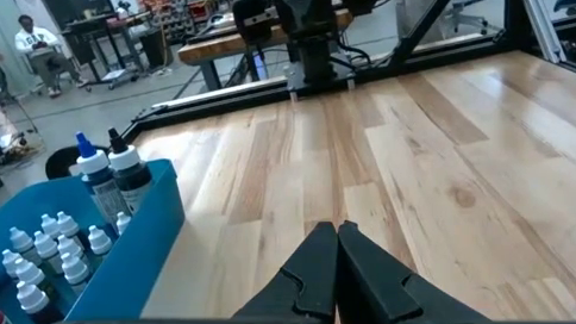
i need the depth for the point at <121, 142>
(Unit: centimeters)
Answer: 41.0 cm
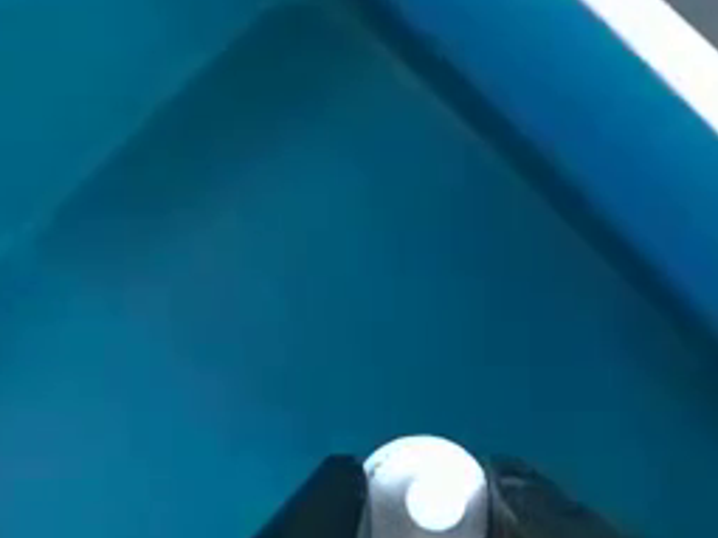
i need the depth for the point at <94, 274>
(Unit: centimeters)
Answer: 20.6 cm
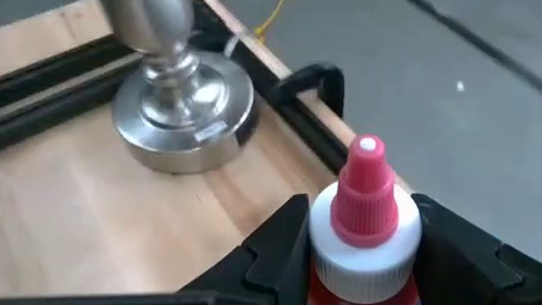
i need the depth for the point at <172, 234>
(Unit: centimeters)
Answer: 33.9 cm
